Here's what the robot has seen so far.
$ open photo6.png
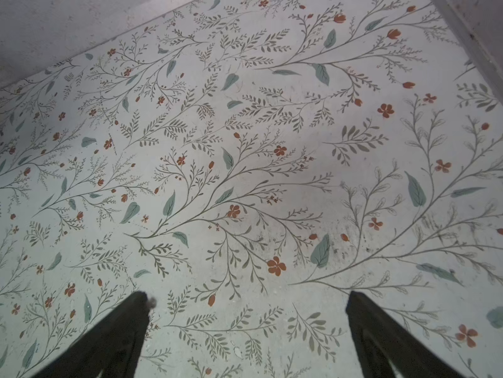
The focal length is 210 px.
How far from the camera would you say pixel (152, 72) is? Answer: 35.7 cm
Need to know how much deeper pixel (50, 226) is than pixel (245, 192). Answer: 6.1 cm
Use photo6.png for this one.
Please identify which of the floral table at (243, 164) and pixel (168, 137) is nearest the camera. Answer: the floral table at (243, 164)
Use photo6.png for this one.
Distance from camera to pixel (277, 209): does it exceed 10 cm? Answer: yes
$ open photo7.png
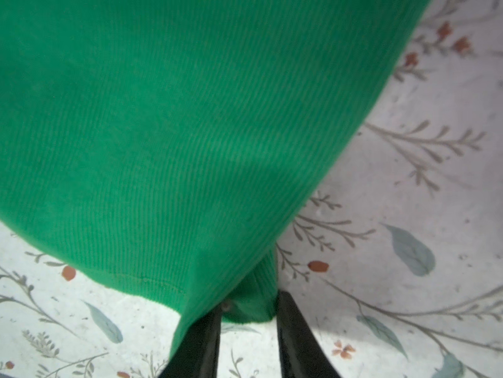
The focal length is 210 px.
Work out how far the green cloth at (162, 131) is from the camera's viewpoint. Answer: 7.2 cm
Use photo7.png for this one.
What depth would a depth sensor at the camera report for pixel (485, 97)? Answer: 6.4 cm
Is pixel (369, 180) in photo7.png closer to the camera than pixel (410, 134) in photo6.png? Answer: yes
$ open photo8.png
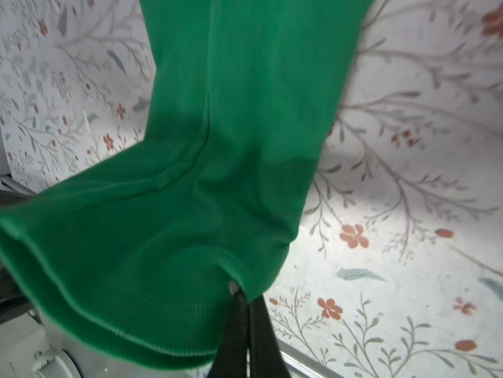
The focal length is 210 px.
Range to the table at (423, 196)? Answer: 12.5 cm
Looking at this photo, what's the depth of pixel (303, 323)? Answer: 18.6 cm
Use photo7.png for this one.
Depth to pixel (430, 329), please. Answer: 9.2 cm
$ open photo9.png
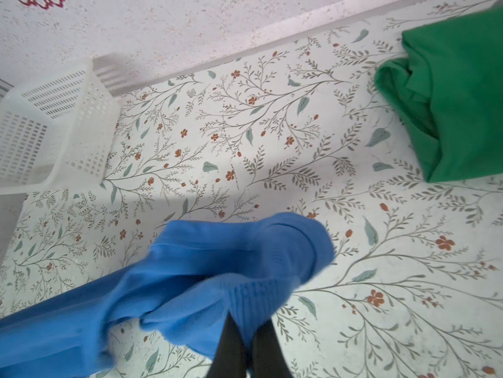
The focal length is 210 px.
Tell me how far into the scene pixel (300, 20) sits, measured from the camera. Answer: 38.2 cm
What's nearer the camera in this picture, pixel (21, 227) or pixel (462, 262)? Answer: pixel (462, 262)
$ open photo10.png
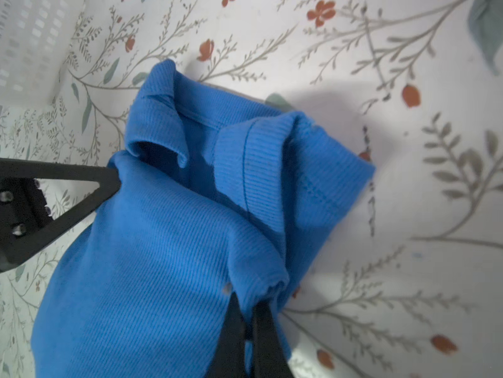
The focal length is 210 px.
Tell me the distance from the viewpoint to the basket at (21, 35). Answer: 22.4 cm
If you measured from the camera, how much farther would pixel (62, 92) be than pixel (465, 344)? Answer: 19.3 cm
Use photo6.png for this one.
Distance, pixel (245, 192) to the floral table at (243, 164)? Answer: 3.6 cm
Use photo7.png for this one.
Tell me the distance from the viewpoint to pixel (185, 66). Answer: 6.4 cm
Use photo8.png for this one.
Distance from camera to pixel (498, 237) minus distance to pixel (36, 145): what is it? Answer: -22.9 cm
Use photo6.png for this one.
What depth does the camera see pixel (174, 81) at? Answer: 33.8 cm
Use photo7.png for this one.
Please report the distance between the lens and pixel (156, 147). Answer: 7.4 cm
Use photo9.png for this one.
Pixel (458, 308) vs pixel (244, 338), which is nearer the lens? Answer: pixel (244, 338)
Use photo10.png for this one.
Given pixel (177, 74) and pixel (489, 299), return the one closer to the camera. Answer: pixel (489, 299)
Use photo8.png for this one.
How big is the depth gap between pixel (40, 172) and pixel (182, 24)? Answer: 20.1 cm
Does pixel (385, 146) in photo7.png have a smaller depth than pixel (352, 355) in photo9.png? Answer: yes
